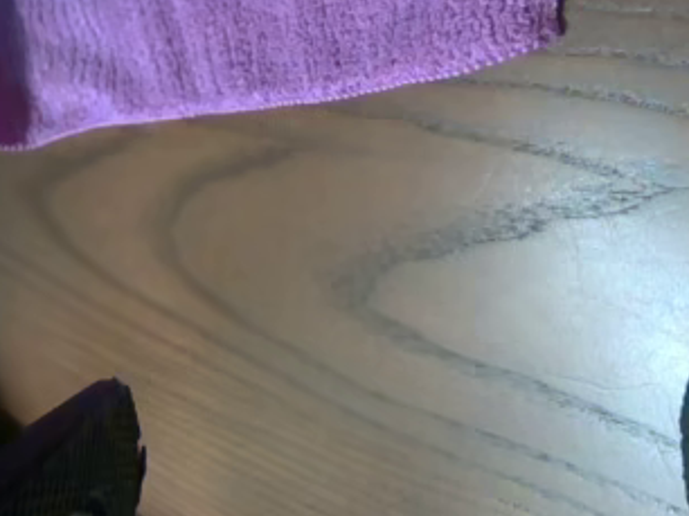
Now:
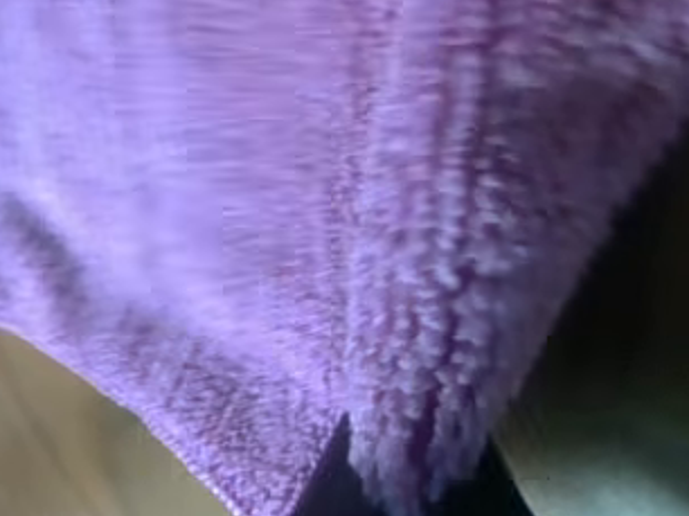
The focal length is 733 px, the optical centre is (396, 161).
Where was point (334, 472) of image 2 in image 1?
on the gripper
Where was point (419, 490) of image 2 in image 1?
on the gripper
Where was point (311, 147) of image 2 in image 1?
out of view
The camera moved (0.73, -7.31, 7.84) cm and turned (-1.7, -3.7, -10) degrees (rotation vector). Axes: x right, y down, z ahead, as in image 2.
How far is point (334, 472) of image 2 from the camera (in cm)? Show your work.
Match in image 1: it moves with the camera, so can't triangulate
Depth by eye ≈ 6.8 cm
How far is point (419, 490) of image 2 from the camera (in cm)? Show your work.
Match in image 1: it moves with the camera, so can't triangulate
Depth by eye ≈ 6.5 cm
